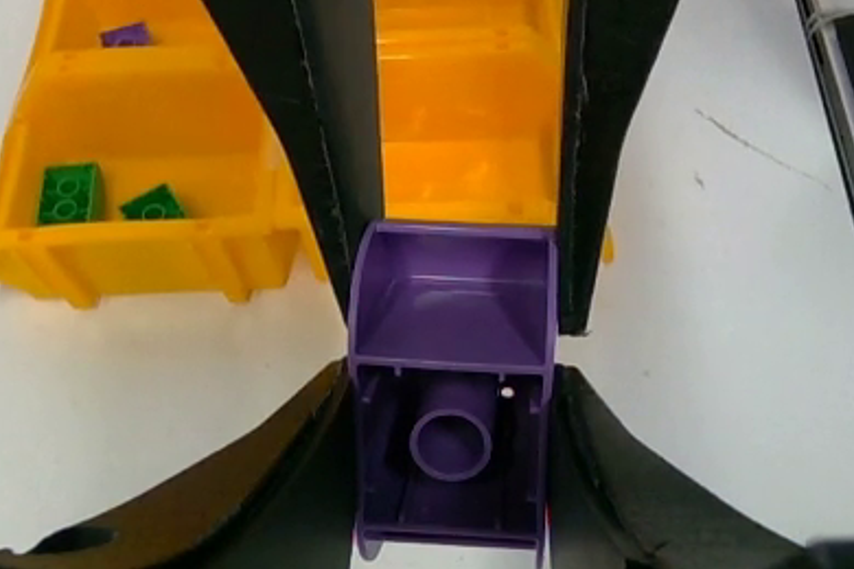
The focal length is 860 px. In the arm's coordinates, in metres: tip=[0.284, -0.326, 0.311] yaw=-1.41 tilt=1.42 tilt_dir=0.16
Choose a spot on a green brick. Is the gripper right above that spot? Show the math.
Green brick: pixel (68, 198)
Where the gripper would land: (453, 382)
Gap right in the picture ≈ -0.253 m
Gap up in the picture ≈ 0.237 m
Picture right, in the arm's axes = (cos(yaw), sin(yaw)) = (cos(-1.41), sin(-1.41)) = (0.160, -0.987)
Picture up, in the arm's axes = (-sin(yaw), cos(yaw)) = (0.987, 0.160)
Move = gap right · picture right + gap up · picture up = -0.253 · (0.160, -0.987) + 0.237 · (0.987, 0.160) = (0.193, 0.288) m
New position = tip + move = (0.284, -0.326) + (0.193, 0.288) = (0.477, -0.038) m
Distance to move = √(0.193² + 0.288²) = 0.347 m
Lined up (within 0.02 m)? 0.347 ≥ 0.02, so no
